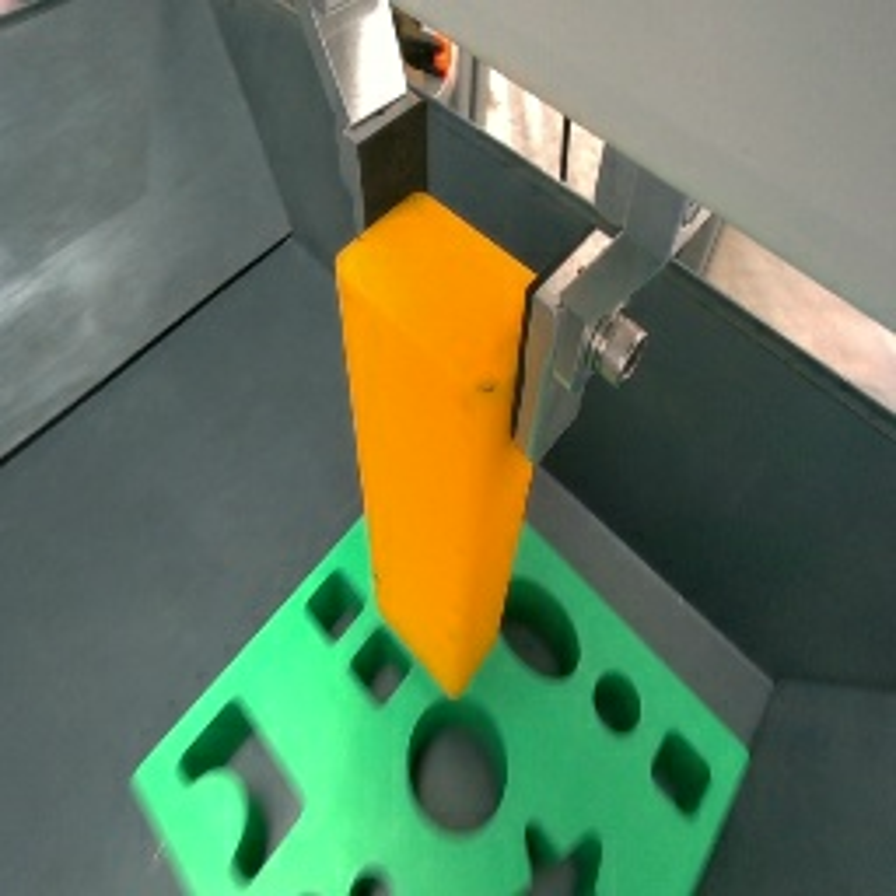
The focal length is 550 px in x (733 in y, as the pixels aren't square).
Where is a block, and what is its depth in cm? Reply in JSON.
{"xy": [432, 306], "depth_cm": 13.5}
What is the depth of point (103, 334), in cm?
45.2
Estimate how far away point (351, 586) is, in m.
0.336
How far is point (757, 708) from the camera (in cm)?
34.6
